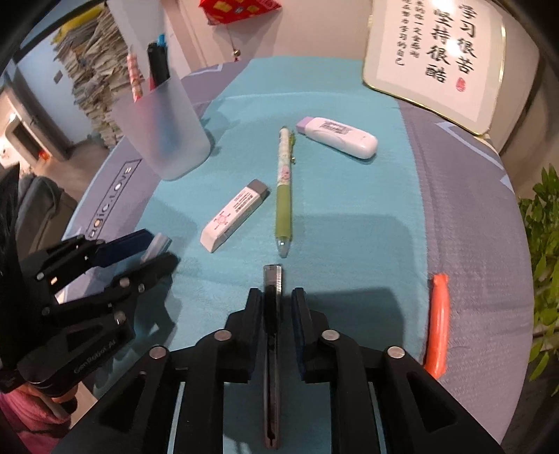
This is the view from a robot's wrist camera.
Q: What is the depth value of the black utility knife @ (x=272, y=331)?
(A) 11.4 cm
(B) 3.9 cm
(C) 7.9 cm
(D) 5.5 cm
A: (A)
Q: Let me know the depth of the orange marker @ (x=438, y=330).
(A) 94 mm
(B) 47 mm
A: (A)
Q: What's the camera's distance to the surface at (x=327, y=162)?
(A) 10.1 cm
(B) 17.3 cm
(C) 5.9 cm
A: (B)
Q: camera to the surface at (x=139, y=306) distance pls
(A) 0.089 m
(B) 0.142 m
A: (B)
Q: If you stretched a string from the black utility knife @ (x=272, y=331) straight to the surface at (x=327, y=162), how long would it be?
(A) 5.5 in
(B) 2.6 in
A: (A)
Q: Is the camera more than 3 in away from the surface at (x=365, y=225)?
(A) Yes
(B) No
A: (A)
